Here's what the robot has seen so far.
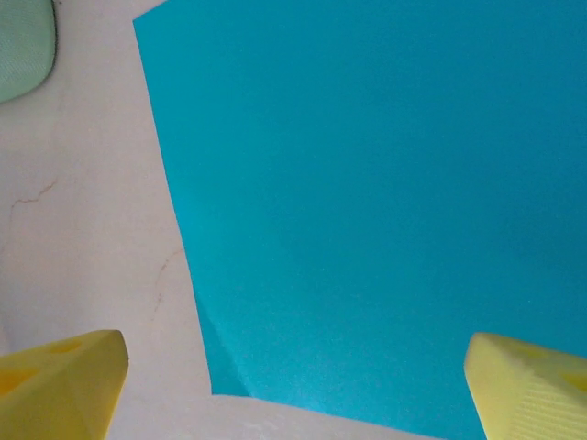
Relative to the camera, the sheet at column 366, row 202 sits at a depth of 134 mm.
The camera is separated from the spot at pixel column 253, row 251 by 165 mm.
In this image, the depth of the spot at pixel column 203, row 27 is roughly 151 mm.
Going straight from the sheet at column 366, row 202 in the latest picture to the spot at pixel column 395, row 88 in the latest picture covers 40 mm.
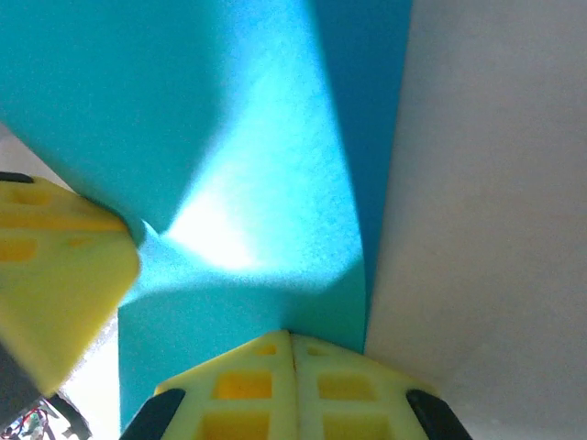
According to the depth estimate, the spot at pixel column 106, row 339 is 178 mm from the camera.
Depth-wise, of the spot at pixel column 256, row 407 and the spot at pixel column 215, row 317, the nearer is the spot at pixel column 256, row 407.
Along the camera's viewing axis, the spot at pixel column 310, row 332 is 85 mm out.
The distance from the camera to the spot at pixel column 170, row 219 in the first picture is 188 mm.
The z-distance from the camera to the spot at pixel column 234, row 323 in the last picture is 102 mm.
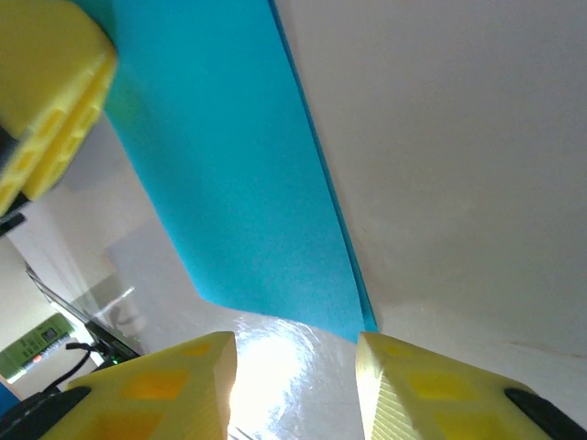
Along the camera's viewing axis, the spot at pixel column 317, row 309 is 132 mm out.
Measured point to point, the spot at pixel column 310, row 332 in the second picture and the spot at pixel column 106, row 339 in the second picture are 138 mm apart.
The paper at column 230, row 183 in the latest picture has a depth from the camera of 123 mm.
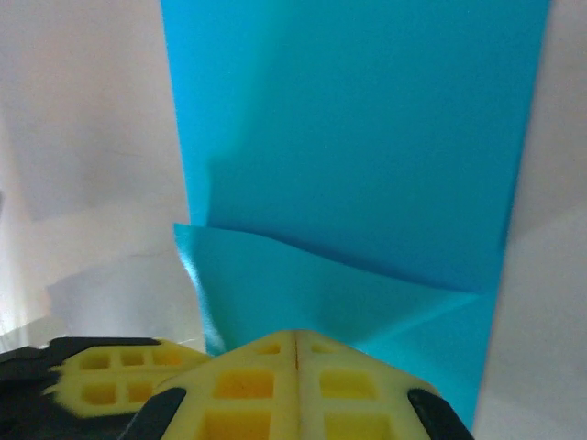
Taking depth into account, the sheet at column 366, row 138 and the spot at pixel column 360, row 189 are 13 mm apart.
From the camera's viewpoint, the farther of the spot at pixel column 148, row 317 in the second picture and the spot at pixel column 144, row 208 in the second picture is the spot at pixel column 148, row 317 in the second picture.
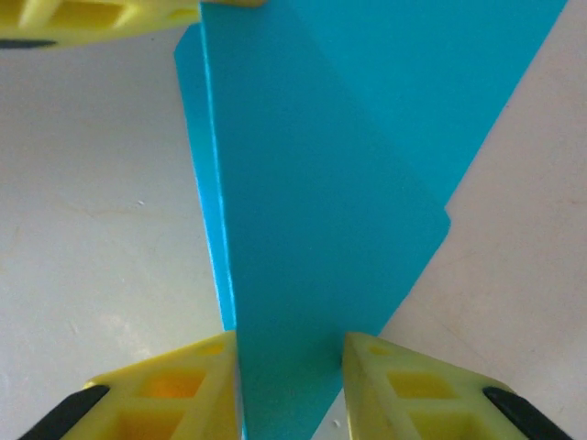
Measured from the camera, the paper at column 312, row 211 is 106 mm away.
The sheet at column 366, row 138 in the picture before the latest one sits 86 mm from the camera.
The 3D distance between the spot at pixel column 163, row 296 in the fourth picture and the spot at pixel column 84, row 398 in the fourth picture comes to 57 mm.
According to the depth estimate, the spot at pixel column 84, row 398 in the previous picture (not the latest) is 110 mm from the camera.
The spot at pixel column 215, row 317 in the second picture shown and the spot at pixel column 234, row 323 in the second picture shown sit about 7 mm from each other.
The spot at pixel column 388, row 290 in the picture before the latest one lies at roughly 93 mm from the camera.
